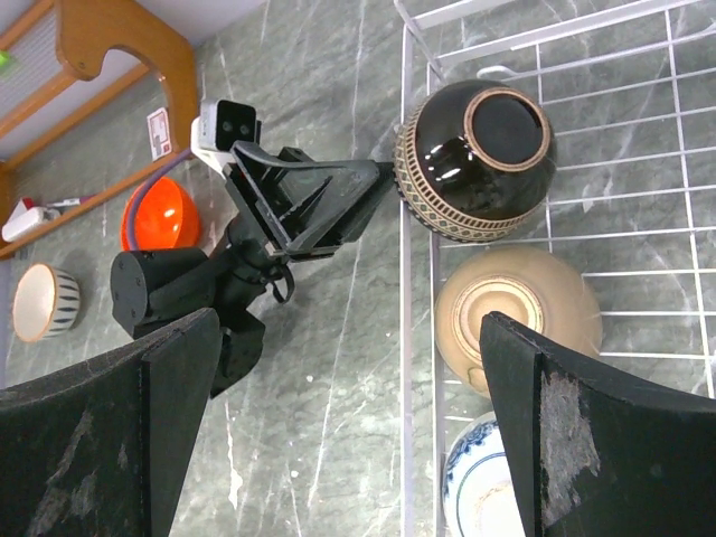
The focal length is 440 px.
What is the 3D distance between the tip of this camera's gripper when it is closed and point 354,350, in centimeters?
28.4

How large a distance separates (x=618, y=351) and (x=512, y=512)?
0.481 ft

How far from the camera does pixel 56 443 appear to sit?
67mm

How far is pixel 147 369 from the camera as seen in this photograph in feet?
0.314

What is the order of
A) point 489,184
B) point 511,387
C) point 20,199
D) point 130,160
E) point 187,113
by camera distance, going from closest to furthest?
1. point 511,387
2. point 489,184
3. point 187,113
4. point 130,160
5. point 20,199

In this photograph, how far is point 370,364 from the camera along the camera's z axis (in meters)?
0.415

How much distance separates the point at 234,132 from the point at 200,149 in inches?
1.22

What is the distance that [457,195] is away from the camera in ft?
0.830

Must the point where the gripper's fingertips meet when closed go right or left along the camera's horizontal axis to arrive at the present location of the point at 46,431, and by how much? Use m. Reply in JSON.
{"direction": "left", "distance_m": 0.045}

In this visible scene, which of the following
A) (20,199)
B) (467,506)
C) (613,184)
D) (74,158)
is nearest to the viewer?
(467,506)

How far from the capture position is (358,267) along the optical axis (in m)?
0.437

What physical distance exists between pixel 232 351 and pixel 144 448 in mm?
303

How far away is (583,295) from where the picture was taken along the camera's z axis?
0.895 feet

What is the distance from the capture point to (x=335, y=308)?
443 mm

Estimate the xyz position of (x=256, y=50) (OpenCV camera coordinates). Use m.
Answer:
(-0.140, -0.274, 0.558)

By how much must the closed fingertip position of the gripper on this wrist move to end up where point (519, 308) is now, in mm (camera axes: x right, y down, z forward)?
(93, 8, 108)

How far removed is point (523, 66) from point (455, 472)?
1.112ft

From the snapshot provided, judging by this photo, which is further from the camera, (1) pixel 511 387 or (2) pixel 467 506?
(2) pixel 467 506

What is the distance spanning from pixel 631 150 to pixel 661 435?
1.114ft

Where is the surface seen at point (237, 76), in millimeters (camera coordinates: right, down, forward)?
(-167, -245, 567)

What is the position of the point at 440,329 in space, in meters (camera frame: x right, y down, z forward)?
(0.049, 0.043, 0.295)

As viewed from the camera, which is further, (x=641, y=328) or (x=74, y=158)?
(x=74, y=158)

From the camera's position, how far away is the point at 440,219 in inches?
10.55

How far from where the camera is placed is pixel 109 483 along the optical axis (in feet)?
0.269

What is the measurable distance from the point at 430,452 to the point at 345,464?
3.44 inches

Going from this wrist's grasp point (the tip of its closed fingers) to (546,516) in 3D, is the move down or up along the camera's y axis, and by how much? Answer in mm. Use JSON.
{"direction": "down", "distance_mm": 40}

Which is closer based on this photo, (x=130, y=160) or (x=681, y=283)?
(x=681, y=283)
